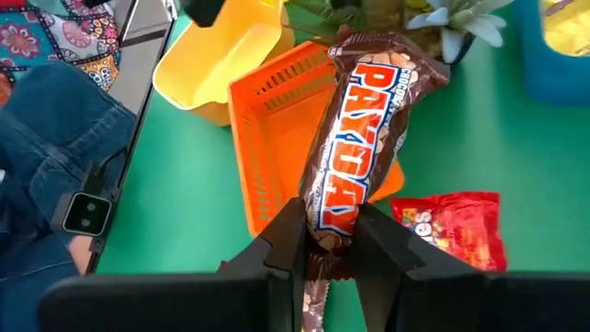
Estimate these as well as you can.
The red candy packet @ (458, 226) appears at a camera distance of 8 in.
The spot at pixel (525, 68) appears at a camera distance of 8 in.
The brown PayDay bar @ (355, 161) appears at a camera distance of 4 in.
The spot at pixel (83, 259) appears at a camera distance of 14 in.
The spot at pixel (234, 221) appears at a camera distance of 11 in.
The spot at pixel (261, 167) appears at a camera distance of 10 in.
